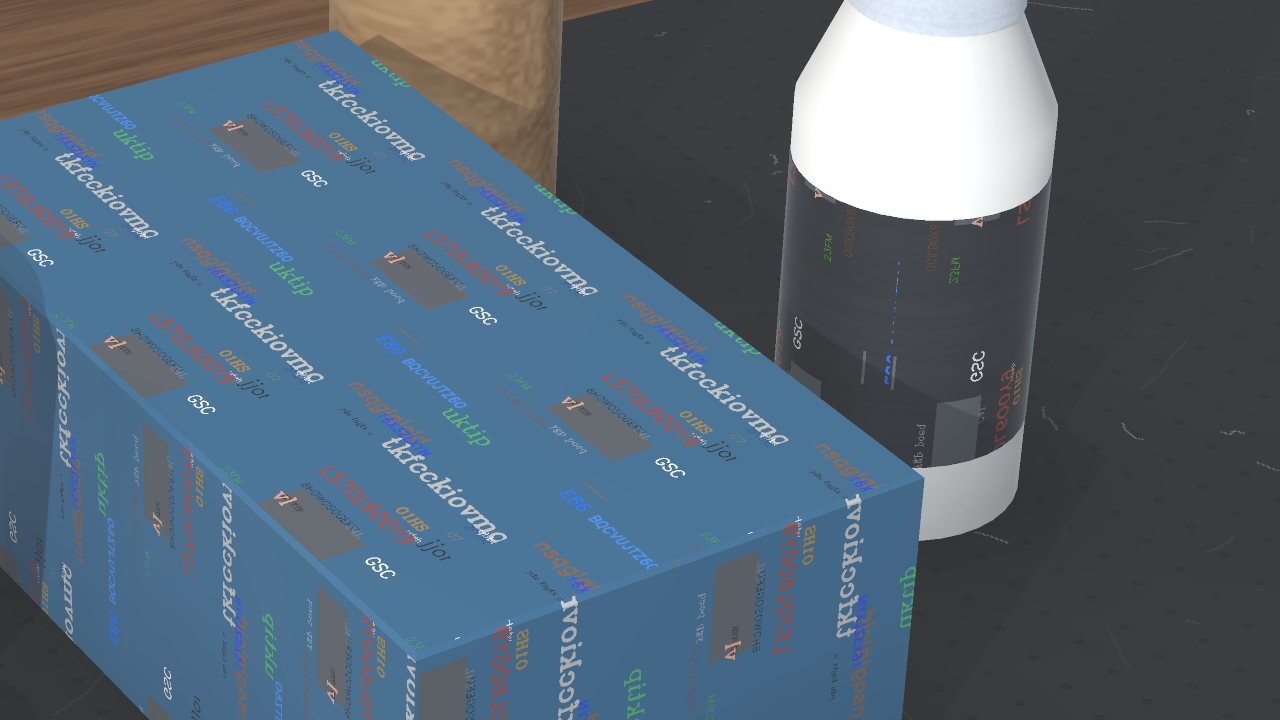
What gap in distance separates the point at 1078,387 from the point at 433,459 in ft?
0.585

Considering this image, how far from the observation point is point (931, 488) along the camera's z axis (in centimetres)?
73.7

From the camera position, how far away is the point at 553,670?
0.622m

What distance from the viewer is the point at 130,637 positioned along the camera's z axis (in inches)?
26.96

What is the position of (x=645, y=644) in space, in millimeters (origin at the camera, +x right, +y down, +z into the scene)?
(1, 41, 631)

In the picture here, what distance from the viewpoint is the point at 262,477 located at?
641 mm

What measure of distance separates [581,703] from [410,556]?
0.108ft

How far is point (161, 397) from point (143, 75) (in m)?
2.043

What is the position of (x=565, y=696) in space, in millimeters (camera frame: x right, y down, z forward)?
(-11, 49, 626)

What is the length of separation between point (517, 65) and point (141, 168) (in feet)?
0.318

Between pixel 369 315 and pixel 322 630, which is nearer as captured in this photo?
pixel 322 630

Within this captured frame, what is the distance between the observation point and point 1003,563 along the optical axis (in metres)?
0.737

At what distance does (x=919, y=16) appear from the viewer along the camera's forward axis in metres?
0.697

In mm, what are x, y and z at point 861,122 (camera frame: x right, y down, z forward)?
(36, -39, 705)

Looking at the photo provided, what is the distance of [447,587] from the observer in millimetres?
619

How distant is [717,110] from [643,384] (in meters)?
0.211

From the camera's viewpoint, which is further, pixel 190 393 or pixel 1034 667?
pixel 1034 667

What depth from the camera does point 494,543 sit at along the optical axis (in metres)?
0.629

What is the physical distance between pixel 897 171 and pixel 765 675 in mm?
98

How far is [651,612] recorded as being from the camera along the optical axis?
629 millimetres
